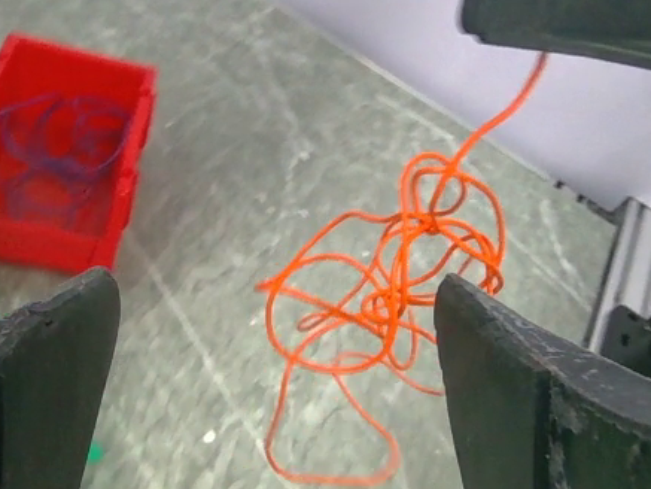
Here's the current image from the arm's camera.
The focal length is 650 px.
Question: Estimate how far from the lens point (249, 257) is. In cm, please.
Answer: Its depth is about 54.2 centimetres.

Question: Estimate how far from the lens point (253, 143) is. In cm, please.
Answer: Its depth is about 62.5 centimetres.

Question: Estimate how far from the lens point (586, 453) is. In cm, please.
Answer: Its depth is about 7.5 centimetres.

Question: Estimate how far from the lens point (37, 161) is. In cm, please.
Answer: Its depth is about 51.8 centimetres.

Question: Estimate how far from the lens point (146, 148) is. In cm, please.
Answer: Its depth is about 57.5 centimetres.

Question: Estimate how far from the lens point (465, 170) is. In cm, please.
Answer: Its depth is about 71.4 centimetres.

